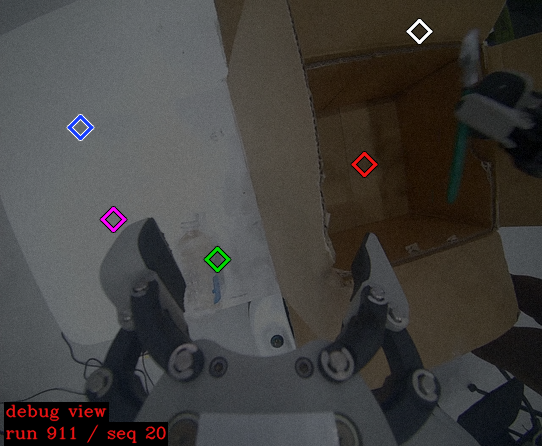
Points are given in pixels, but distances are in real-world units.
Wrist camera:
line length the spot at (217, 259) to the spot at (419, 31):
42 centimetres
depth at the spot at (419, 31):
19 centimetres
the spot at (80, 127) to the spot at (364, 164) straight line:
51 centimetres
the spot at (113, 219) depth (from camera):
35 centimetres
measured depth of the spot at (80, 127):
32 centimetres
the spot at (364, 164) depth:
38 centimetres
